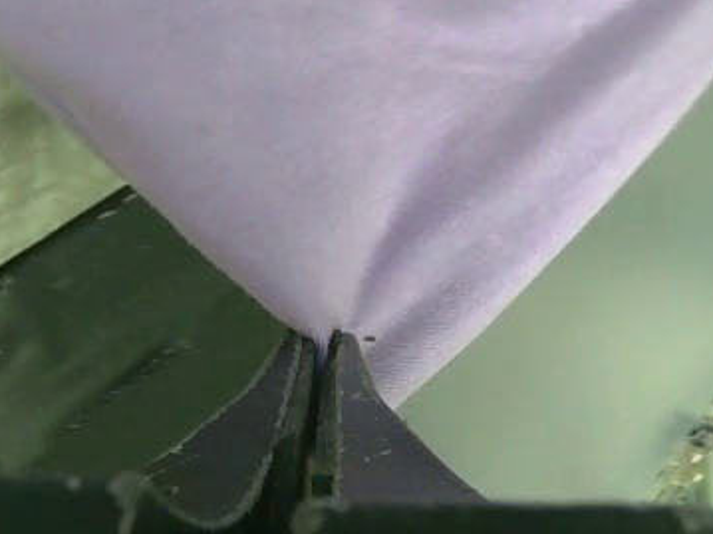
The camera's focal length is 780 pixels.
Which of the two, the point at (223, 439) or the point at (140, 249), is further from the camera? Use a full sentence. Of the point at (223, 439) and the point at (140, 249), the more distant from the viewpoint is the point at (140, 249).
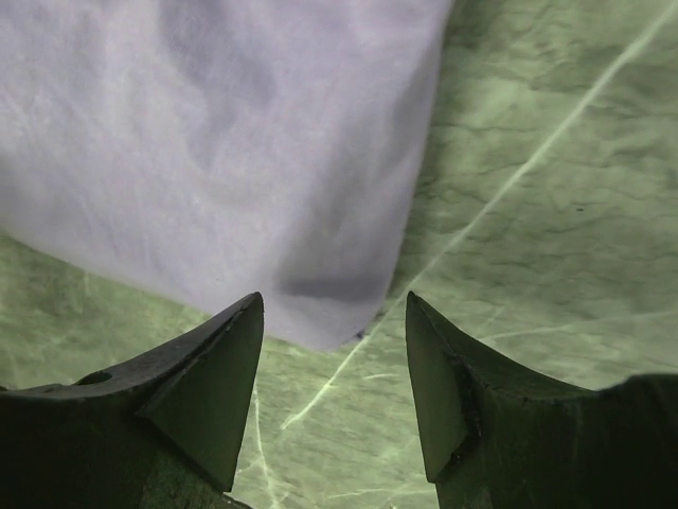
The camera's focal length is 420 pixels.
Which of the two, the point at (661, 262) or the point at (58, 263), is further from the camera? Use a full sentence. Of the point at (661, 262) and the point at (58, 263), the more distant from the viewpoint is the point at (58, 263).
